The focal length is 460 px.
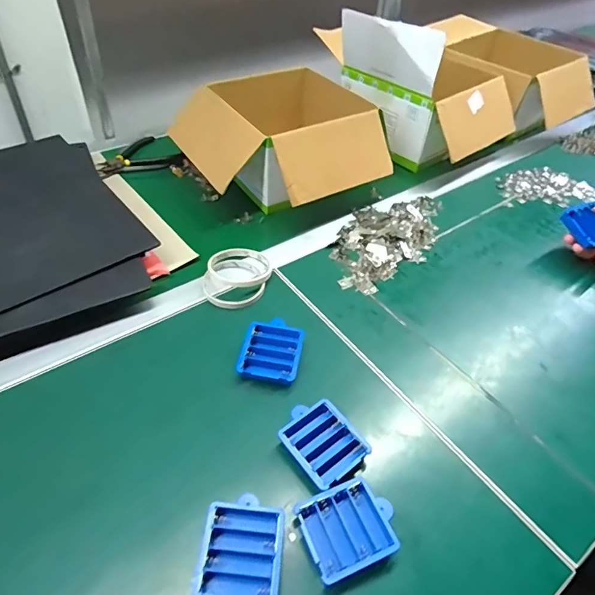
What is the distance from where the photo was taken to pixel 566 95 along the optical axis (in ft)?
2.938

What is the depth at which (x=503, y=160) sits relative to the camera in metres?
0.898

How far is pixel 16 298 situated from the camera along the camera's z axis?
19.81 inches

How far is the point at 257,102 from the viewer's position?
841mm

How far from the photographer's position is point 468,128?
0.791 m

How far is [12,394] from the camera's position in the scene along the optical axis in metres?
0.477

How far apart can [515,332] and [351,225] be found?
27.9 centimetres

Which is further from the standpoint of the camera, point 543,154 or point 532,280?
point 543,154

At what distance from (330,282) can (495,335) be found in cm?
23.2

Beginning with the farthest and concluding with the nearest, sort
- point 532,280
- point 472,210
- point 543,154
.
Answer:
point 543,154 → point 472,210 → point 532,280

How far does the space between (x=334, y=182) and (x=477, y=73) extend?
0.399 meters

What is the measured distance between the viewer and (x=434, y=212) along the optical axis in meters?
0.747

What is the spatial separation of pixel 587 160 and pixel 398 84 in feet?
1.437

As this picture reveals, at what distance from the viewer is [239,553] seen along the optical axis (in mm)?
380

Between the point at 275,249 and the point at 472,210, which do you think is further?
the point at 472,210

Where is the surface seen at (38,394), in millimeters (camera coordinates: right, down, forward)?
(-272, 102, 479)

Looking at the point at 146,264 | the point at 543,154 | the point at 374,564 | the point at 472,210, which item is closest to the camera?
the point at 374,564

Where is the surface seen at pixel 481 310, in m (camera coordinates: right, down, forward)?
(0.255, 0.017, 0.639)

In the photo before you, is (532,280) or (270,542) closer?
(270,542)

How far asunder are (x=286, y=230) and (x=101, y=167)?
34.6 cm

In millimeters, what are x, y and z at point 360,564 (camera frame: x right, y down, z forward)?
(50, 211, 373)

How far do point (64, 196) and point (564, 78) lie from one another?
927 mm

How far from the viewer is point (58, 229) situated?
57.0 cm
